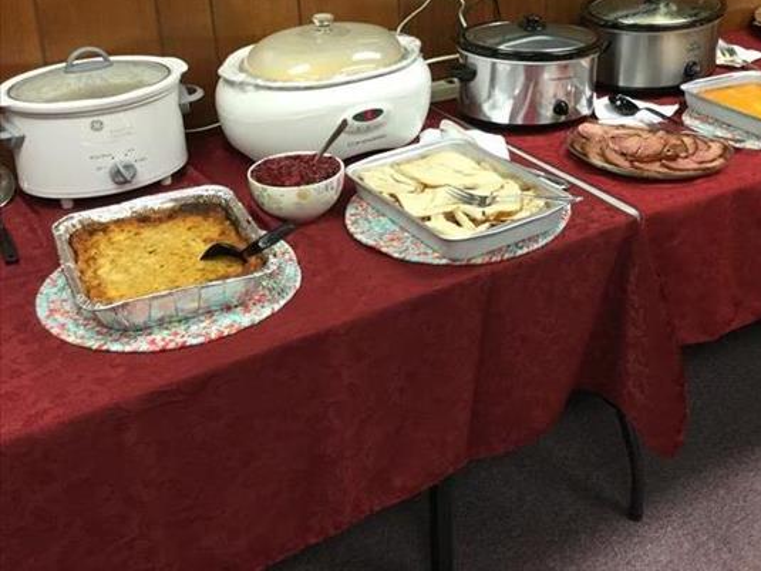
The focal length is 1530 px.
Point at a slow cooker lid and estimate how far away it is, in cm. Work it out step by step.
Location: (88, 79)
Edge pixels: (7, 91), (168, 67)
Apparent size = sqrt((168 - 7)^2 + (91 - 67)^2) = 163 px
Real size: about 28.3 cm
Depth = focal length * real size / apparent size = 1530 * 28.3 / 163 = 265.6 cm
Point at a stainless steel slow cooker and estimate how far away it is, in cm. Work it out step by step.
Location: (527, 71)
Edge pixels: (453, 73), (595, 70)
Apparent size = sqrt((595 - 453)^2 + (73 - 70)^2) = 142 px
Real size: about 27.5 cm
Depth = focal length * real size / apparent size = 1530 * 27.5 / 142 = 296.3 cm
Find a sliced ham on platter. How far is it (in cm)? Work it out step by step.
Location: (647, 151)
Edge pixels: (568, 143), (727, 160)
Apparent size = sqrt((727 - 568)^2 + (160 - 143)^2) = 160 px
Real size: about 29.7 cm
Depth = focal length * real size / apparent size = 1530 * 29.7 / 160 = 284.0 cm
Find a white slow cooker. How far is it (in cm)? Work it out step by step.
Location: (325, 90)
Edge pixels: (216, 101), (430, 79)
Apparent size = sqrt((430 - 216)^2 + (101 - 79)^2) = 215 px
Real size: about 38.6 cm
Depth = focal length * real size / apparent size = 1530 * 38.6 / 215 = 274.7 cm
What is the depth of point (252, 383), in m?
2.281
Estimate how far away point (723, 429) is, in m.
3.322
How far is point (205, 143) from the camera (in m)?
2.956
